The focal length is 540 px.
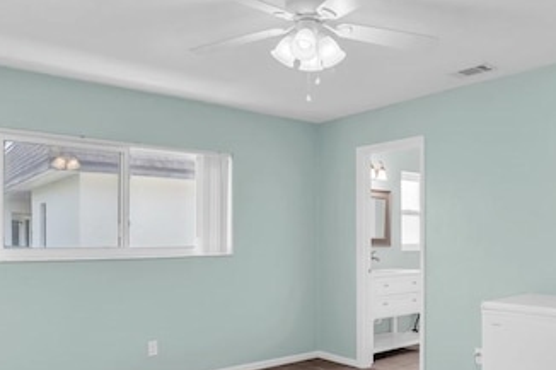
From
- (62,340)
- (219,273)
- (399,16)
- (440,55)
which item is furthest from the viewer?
(219,273)

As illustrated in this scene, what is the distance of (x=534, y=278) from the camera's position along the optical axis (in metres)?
3.50

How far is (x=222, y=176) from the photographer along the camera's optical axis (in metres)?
5.19

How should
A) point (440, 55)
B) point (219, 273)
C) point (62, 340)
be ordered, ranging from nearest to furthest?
point (440, 55) < point (62, 340) < point (219, 273)

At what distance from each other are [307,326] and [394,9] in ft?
11.7

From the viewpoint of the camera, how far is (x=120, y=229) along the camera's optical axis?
461 centimetres

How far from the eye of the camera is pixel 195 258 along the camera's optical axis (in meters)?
4.88

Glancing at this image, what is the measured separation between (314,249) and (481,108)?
237 cm

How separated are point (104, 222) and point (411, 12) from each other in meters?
2.94

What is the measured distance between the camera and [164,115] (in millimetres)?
4832

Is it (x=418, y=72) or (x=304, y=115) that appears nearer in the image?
(x=418, y=72)

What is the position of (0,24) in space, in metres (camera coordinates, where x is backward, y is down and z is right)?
(-3.38, -0.85, -1.47)

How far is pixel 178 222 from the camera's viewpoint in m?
5.02

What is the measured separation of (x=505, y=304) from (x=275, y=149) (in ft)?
9.82

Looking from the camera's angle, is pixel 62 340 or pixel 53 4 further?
pixel 62 340

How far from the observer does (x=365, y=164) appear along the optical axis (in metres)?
5.15

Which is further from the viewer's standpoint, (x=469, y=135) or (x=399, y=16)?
(x=469, y=135)

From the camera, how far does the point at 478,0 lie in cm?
265

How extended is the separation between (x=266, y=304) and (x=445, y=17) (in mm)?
3274

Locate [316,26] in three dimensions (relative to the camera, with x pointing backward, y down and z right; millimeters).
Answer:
(-2573, -721, 193)

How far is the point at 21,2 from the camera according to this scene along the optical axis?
3063mm

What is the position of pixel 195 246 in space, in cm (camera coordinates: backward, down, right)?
(-506, 57, -72)

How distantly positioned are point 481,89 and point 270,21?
6.02 feet
